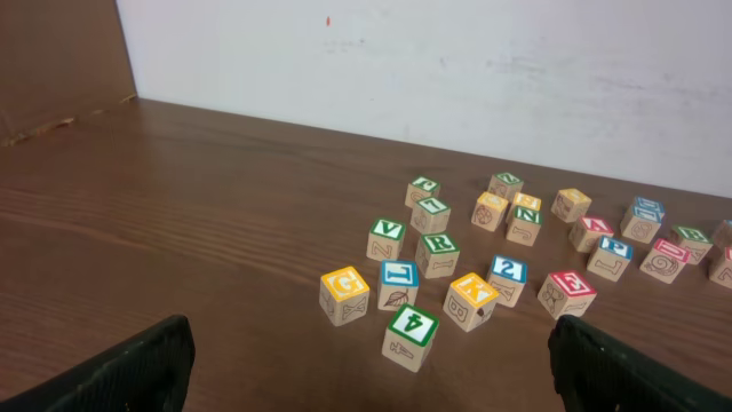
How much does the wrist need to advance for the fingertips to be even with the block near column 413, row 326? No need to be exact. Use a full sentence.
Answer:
Measured along the approach axis, the fingertips are short of the block near column 413, row 326 by 13 centimetres.
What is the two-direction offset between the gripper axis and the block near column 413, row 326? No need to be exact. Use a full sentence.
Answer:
The sideways and vertical offset from the gripper's axis to the block near column 413, row 326 is 3 centimetres right and 12 centimetres down.
